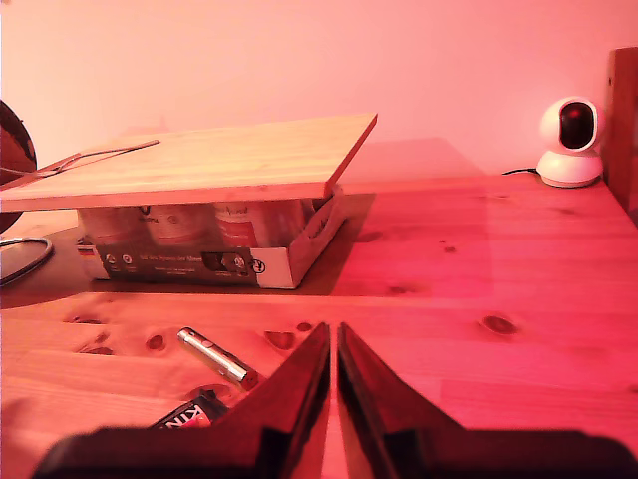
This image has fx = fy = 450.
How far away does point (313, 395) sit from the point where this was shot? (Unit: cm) 9.2 centimetres
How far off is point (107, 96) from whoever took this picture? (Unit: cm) 92.6 centimetres
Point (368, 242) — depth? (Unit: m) 0.611 metres
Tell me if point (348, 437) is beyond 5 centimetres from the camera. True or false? true
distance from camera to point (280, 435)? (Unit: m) 0.065 metres
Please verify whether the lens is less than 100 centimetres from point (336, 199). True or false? true
